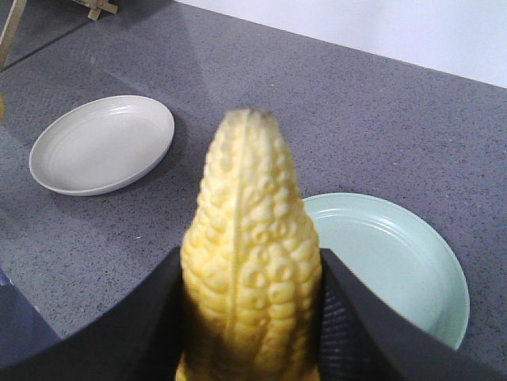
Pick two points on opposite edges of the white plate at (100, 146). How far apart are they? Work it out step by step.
Physical size ≈ 20.7 cm
Endpoints: (30, 170), (174, 122)
Size in the image = √((174 - 30)² + (170 - 122)²) = 152 px
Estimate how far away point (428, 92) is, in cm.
56.5
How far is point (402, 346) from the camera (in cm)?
7.0
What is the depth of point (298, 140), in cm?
54.9
